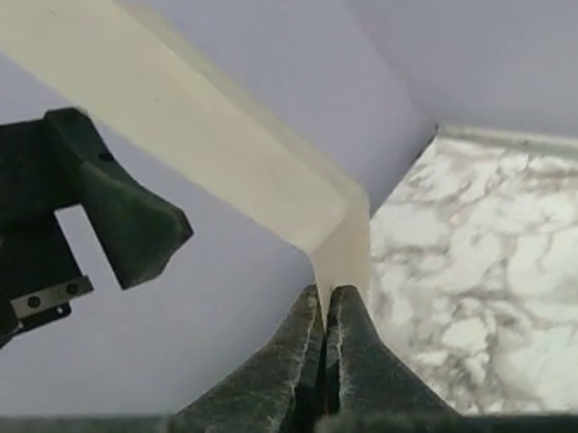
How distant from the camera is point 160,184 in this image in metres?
0.850

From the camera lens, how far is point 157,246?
1.011ft

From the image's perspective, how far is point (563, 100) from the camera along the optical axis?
754 millimetres

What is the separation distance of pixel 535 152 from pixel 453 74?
151 mm

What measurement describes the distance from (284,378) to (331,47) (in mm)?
871

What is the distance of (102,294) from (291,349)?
0.771 metres

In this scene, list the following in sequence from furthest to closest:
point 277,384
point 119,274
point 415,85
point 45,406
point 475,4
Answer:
point 415,85, point 45,406, point 475,4, point 119,274, point 277,384

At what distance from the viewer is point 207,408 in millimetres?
85

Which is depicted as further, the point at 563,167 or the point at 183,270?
the point at 183,270

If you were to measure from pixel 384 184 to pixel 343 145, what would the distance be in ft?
0.324

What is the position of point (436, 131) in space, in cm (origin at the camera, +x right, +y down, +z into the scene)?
(22.6, -13.1, 102.0)

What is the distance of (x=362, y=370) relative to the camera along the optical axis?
3.73 inches

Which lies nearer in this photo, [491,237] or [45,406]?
[491,237]

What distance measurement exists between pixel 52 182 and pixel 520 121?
0.660 m

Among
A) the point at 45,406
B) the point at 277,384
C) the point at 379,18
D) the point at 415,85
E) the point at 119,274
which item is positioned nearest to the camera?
the point at 277,384

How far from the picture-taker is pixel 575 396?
0.581 meters

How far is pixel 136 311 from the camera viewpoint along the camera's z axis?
86.5cm

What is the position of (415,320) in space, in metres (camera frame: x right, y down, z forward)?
(0.146, 0.120, 0.769)

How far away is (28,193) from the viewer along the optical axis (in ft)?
1.115

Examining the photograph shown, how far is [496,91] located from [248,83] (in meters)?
0.317

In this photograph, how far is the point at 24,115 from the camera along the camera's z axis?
0.759 m

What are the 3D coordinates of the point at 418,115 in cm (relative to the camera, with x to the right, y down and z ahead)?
(19.9, -15.4, 102.0)

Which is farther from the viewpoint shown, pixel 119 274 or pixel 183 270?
pixel 183 270
